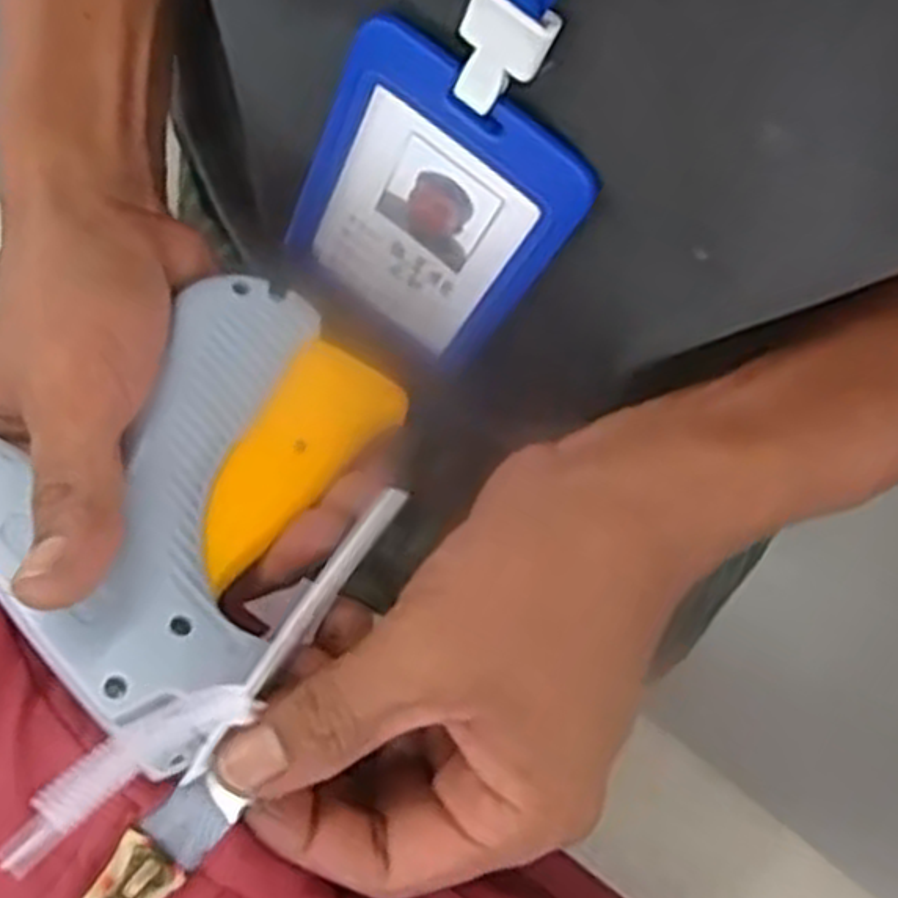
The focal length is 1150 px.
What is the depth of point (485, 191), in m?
0.307
